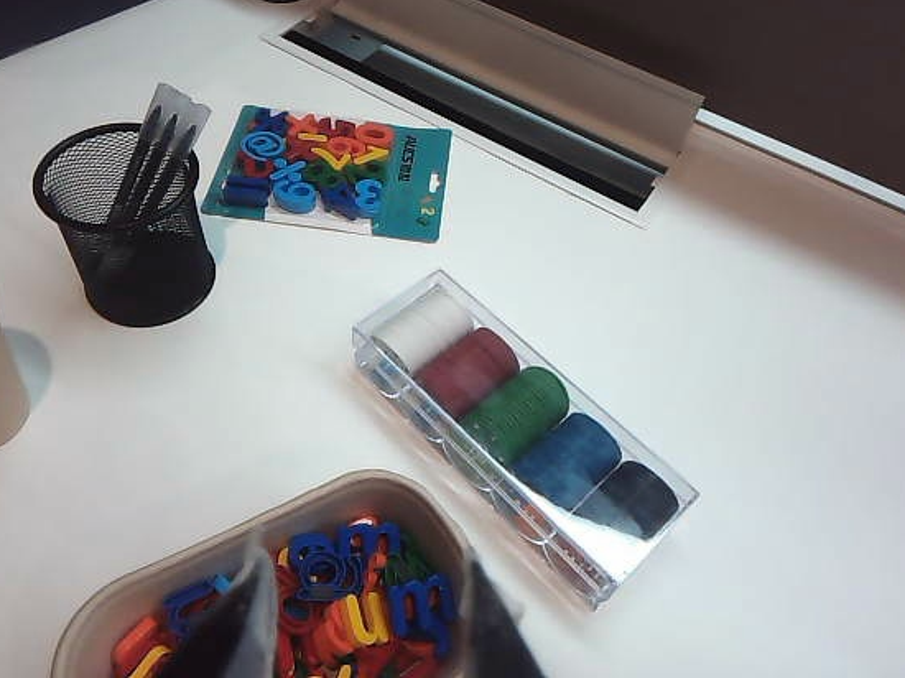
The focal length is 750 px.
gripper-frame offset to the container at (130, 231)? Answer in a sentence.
In the tool frame, the offset from the fingertips to the container at (130, 231) is 16.8 centimetres left, 11.4 centimetres down and 30.7 centimetres forward.
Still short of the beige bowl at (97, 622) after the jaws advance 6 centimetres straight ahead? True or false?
True.
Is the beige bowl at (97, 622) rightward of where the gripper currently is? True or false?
False.
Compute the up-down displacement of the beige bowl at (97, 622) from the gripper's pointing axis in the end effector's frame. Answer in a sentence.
For the arm to point straight at the beige bowl at (97, 622), its up/down shift in the gripper's own frame is 22.6 centimetres down.
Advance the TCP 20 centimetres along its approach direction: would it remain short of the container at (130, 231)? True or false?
True.
